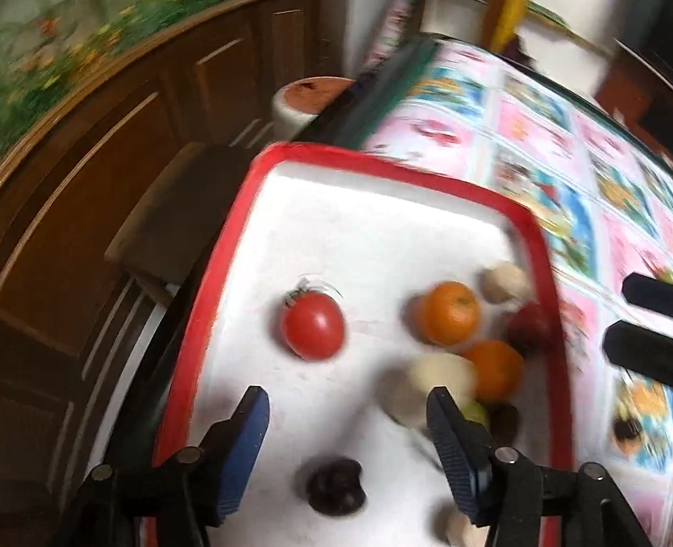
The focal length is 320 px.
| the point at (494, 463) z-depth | 2.5 inches |
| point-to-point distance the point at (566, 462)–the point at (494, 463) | 4.5 inches |
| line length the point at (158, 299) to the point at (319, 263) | 27.2 inches |
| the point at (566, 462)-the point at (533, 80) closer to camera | the point at (566, 462) |
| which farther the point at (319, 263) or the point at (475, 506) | the point at (319, 263) |
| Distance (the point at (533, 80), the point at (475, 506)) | 27.0 inches |
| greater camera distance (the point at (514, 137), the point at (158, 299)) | the point at (158, 299) |
